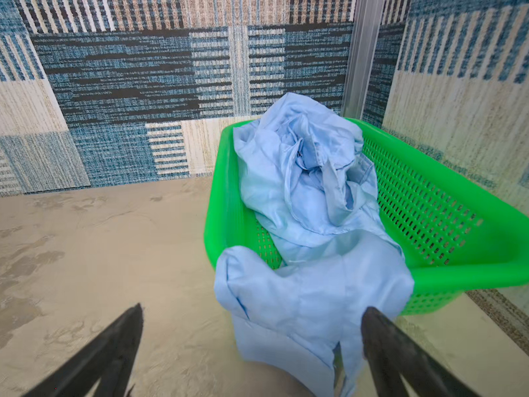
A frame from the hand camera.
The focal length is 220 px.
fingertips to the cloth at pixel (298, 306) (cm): 4
